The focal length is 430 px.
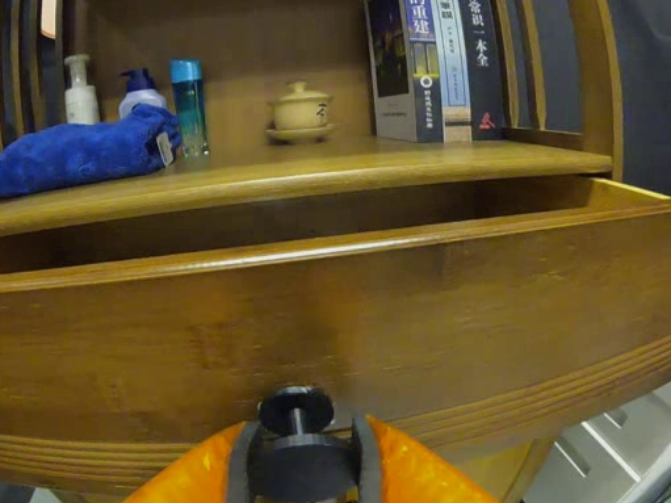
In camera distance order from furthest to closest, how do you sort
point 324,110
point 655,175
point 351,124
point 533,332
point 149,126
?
point 655,175, point 351,124, point 324,110, point 149,126, point 533,332

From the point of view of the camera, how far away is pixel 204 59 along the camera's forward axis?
1.894ft

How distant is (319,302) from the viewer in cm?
13.9

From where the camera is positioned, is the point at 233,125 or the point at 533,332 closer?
the point at 533,332

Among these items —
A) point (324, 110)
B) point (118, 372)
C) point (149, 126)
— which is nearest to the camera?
point (118, 372)

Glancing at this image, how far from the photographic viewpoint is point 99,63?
54.3 cm

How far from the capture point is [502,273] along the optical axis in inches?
5.84

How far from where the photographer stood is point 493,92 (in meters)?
0.456

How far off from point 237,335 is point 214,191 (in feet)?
0.526

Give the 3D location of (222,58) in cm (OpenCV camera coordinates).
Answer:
(-16.8, -34.1, 58.2)

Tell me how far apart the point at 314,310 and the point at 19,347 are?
11.3 centimetres

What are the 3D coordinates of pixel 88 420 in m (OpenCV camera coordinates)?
(-0.099, 0.079, 0.141)

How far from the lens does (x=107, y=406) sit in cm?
14.0

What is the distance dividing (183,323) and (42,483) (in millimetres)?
135

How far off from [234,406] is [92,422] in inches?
2.44

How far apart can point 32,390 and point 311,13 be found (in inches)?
26.42

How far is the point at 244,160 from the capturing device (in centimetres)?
41.1

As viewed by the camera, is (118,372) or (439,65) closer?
(118,372)

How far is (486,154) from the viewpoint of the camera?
1.135 feet

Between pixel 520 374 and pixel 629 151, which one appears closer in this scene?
pixel 520 374

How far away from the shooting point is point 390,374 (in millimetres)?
154

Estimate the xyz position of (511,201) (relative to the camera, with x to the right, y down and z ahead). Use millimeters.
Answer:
(180, -58, 413)

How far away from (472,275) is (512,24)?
0.457 meters
